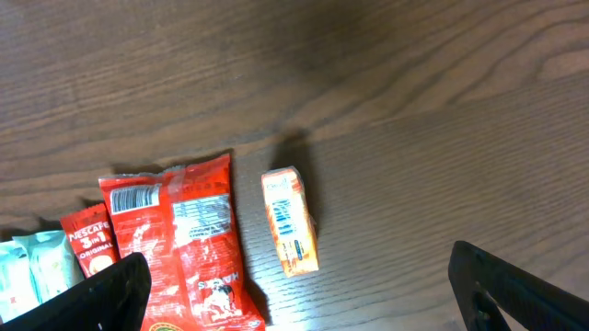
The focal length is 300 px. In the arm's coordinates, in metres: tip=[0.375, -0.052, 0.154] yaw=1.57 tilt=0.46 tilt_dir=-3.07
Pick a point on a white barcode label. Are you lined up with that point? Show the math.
White barcode label: pixel (133, 198)
Where the gripper would land: (298, 219)
Error right in the picture ≈ -0.131 m
Error up in the picture ≈ 0.011 m
Picture right, in the arm's axes = (cos(yaw), sin(yaw)) = (cos(1.57), sin(1.57)) = (0.001, 1.000)
Picture up, in the arm's axes = (-sin(yaw), cos(yaw)) = (-1.000, 0.001)
Move = error right × picture right + error up × picture up = -0.131 × (0.001, 1.000) + 0.011 × (-1.000, 0.001) = (-0.011, -0.131) m
New position = tip + move = (0.375, -0.052) + (-0.011, -0.131) = (0.364, -0.183) m
Distance to move = √((-0.011)² + (-0.131)²) = 0.131 m
Lined up (within 0.02 m)? 0.131 ≥ 0.02, so no
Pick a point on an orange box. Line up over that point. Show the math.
Orange box: pixel (287, 212)
Where the gripper would land: (298, 219)
Error right in the picture ≈ -0.008 m
Error up in the picture ≈ 0.004 m
Picture right, in the arm's axes = (cos(yaw), sin(yaw)) = (cos(1.57), sin(1.57)) = (0.001, 1.000)
Picture up, in the arm's axes = (-sin(yaw), cos(yaw)) = (-1.000, 0.001)
Move = error right × picture right + error up × picture up = -0.008 × (0.001, 1.000) + 0.004 × (-1.000, 0.001) = (-0.004, -0.008) m
New position = tip + move = (0.375, -0.052) + (-0.004, -0.008) = (0.371, -0.060) m
Distance to move = √((-0.004)² + (-0.008)²) = 0.009 m
Already lined up (within 0.02 m)? 0.009 < 0.02, so yes
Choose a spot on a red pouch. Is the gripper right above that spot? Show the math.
Red pouch: pixel (85, 224)
Where the gripper would land: (298, 219)
Error right in the picture ≈ -0.174 m
Error up in the picture ≈ -0.011 m
Picture right, in the arm's axes = (cos(yaw), sin(yaw)) = (cos(1.57), sin(1.57)) = (0.001, 1.000)
Picture up, in the arm's axes = (-sin(yaw), cos(yaw)) = (-1.000, 0.001)
Move = error right × picture right + error up × picture up = -0.174 × (0.001, 1.000) + (-0.011) × (-1.000, 0.001) = (0.011, -0.174) m
New position = tip + move = (0.375, -0.052) + (0.011, -0.174) = (0.386, -0.226) m
Distance to move = √(0.011² + (-0.174)²) = 0.174 m
Lined up (within 0.02 m)? 0.174 ≥ 0.02, so no
